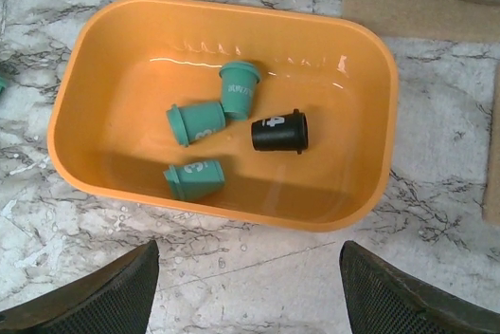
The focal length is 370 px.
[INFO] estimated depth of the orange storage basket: 27.9 centimeters
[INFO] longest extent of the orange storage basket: 24.3 centimeters
